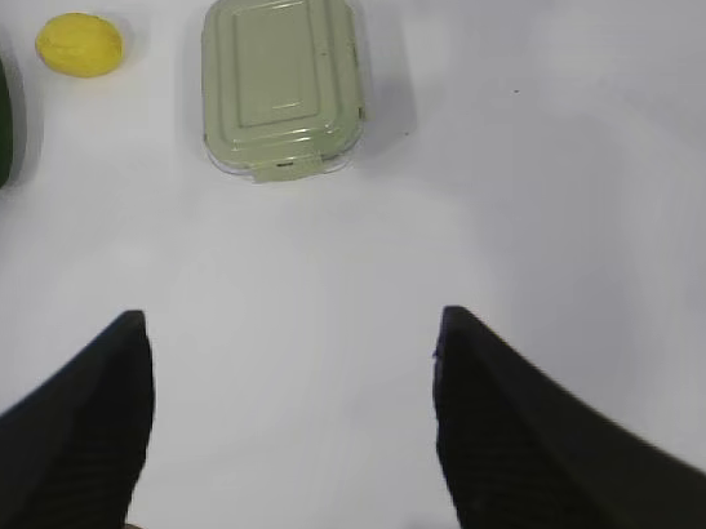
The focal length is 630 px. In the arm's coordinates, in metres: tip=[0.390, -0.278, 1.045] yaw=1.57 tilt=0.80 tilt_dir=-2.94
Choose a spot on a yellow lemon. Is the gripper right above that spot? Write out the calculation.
Yellow lemon: pixel (81, 45)
Spot straight below the gripper: (378, 418)
Error right in the image ≈ -0.209 m
Error up in the image ≈ 0.280 m
Image right, in the arm's axes = (cos(yaw), sin(yaw)) = (cos(1.57), sin(1.57)) = (0.001, 1.000)
Image up, in the arm's axes = (-sin(yaw), cos(yaw)) = (-1.000, 0.001)
Move = error right * image right + error up * image up = -0.209 * (0.001, 1.000) + 0.280 * (-1.000, 0.001) = (-0.280, -0.209) m
Target = tip + move = (0.390, -0.278) + (-0.280, -0.209) = (0.110, -0.487) m
Distance to move = sqrt((-0.280)^2 + (-0.209)^2) = 0.349 m
Lined up (within 0.02 m)? 0.349 >= 0.02, so no
